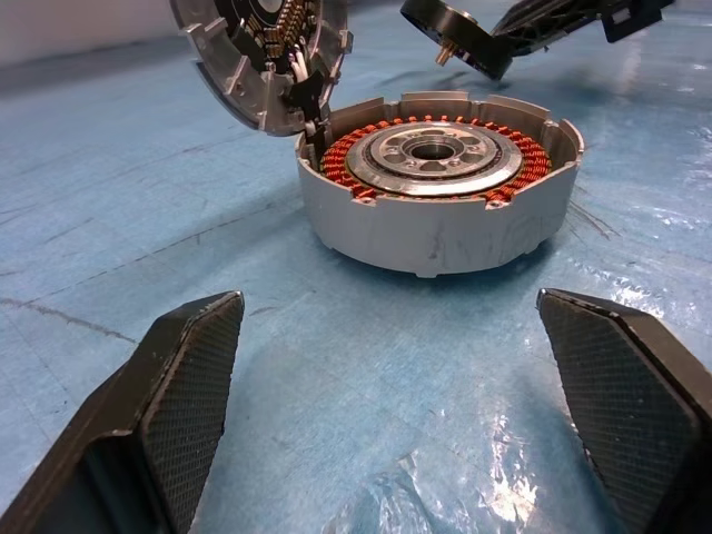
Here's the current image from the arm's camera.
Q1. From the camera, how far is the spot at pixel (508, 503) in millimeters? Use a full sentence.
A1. The spot at pixel (508, 503) appears at a camera distance of 85 mm.

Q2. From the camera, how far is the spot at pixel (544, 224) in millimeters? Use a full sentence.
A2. The spot at pixel (544, 224) appears at a camera distance of 125 mm.

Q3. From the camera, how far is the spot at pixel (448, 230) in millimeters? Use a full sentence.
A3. The spot at pixel (448, 230) appears at a camera distance of 116 mm.

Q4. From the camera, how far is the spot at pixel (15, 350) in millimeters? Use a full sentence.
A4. The spot at pixel (15, 350) appears at a camera distance of 126 mm.

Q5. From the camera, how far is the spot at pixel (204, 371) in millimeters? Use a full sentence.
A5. The spot at pixel (204, 371) appears at a camera distance of 80 mm.

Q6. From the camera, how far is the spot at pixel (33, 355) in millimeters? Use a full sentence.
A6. The spot at pixel (33, 355) appears at a camera distance of 124 mm.

